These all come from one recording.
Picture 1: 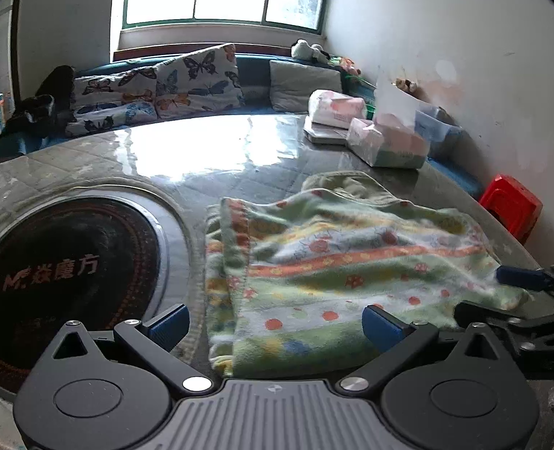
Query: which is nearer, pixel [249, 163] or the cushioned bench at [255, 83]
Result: pixel [249, 163]
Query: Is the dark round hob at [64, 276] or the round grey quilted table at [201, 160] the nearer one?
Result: dark round hob
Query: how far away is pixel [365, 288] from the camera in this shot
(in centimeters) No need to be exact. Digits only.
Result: 19
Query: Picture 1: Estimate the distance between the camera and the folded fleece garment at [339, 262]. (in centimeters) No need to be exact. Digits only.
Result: 21
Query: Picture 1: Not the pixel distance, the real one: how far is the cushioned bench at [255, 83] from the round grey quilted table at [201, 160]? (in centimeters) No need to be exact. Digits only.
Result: 180
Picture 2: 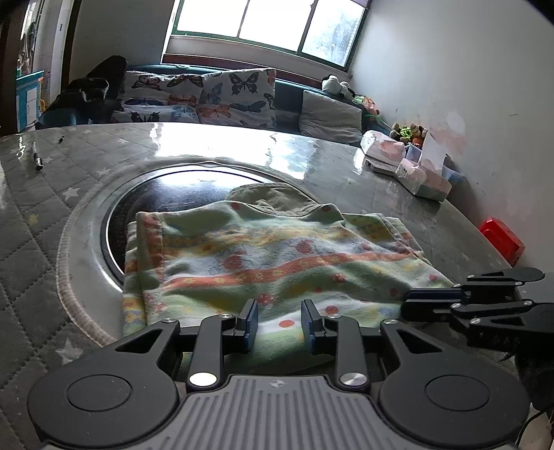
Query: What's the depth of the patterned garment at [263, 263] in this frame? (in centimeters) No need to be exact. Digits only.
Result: 20
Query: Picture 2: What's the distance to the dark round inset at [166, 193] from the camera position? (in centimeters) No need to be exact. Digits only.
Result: 27
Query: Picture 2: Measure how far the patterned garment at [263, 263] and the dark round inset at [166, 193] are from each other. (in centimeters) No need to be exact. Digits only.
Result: 16
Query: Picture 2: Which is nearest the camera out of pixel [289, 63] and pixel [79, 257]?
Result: pixel [79, 257]
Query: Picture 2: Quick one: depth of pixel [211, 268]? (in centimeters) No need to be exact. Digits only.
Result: 18
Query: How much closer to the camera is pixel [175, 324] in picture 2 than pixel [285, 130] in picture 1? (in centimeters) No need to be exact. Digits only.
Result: 38
